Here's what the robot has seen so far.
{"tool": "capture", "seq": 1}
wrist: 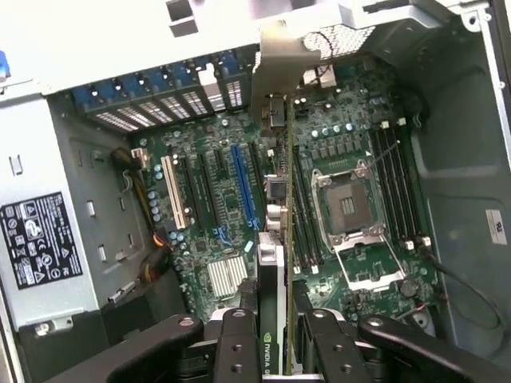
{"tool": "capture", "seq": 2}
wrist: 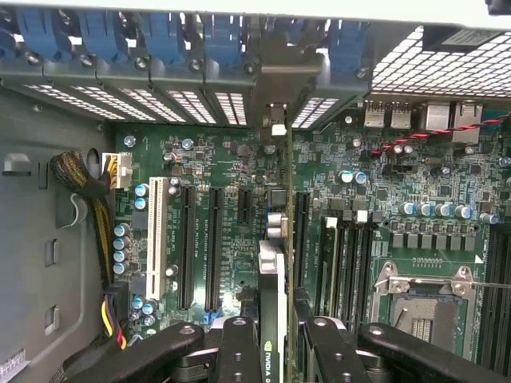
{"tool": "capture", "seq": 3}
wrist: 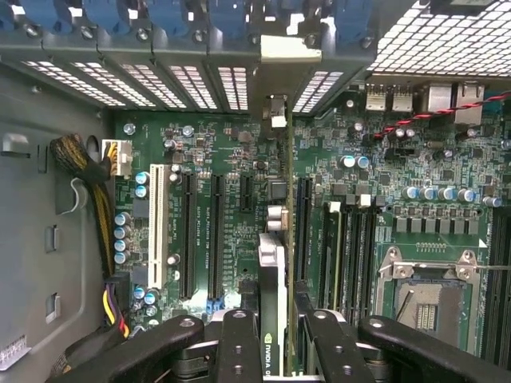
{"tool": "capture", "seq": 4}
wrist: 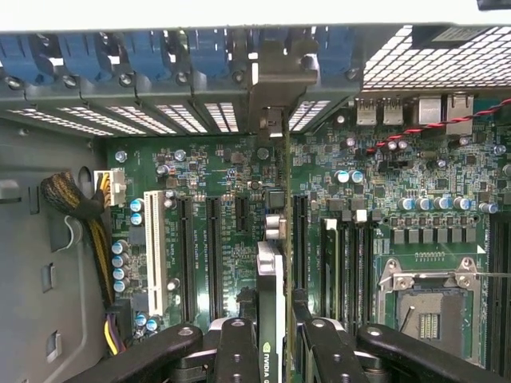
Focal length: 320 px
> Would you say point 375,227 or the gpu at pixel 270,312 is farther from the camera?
Point 375,227.
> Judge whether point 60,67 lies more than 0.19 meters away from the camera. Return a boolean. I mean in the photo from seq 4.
False
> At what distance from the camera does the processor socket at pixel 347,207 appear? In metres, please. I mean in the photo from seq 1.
About 0.378 meters.
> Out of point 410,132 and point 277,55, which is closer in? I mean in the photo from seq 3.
Point 277,55.
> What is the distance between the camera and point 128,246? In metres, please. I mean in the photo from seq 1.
About 0.312 meters.
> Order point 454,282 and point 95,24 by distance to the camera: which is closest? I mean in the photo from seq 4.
Point 95,24.
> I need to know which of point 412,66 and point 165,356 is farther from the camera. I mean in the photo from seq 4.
Point 412,66.
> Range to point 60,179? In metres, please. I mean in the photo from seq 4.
About 0.157 meters.
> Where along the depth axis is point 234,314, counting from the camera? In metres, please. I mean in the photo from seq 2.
About 0.232 meters.
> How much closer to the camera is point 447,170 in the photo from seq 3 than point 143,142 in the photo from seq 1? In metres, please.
0.151 meters.
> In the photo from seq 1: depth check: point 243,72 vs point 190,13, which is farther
Point 190,13.
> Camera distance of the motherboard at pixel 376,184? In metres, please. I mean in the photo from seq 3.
About 0.226 meters.
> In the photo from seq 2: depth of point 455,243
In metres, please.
About 0.222 meters.
